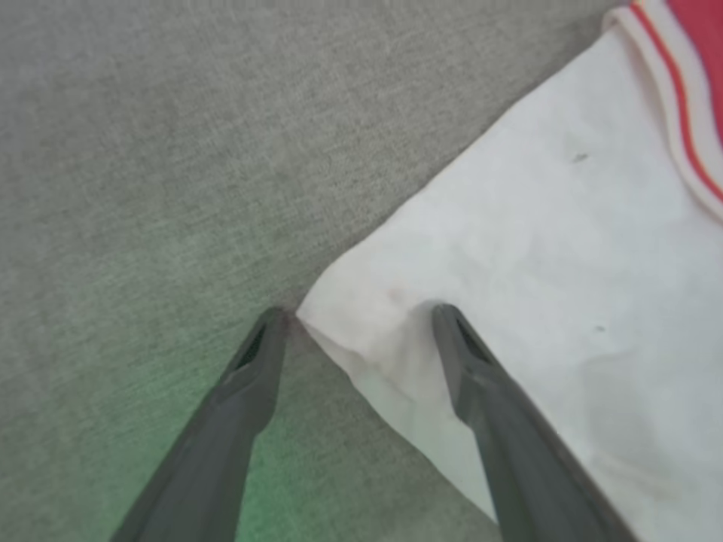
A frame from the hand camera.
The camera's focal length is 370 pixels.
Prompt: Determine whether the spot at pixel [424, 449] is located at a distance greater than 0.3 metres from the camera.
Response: no

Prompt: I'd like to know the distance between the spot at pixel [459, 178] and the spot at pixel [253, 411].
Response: about 0.086 metres

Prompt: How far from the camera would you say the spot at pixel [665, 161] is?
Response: about 0.121 metres

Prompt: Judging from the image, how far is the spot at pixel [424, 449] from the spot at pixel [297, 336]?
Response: about 0.050 metres

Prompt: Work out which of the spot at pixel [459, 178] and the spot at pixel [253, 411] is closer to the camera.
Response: the spot at pixel [253, 411]

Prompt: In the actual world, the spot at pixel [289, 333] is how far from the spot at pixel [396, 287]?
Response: about 0.034 metres

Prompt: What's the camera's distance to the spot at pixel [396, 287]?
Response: about 0.107 metres

